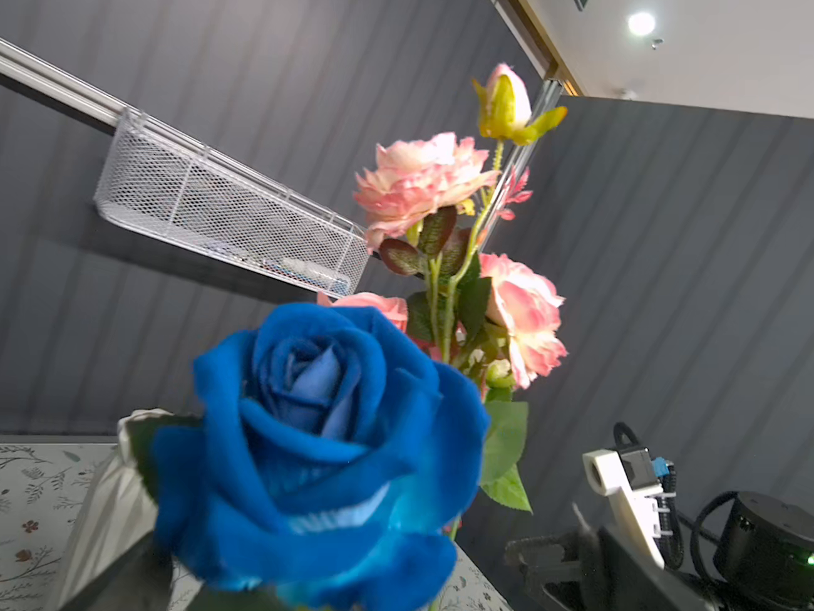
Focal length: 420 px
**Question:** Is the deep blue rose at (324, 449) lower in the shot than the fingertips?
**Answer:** no

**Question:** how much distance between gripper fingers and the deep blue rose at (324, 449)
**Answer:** 35mm

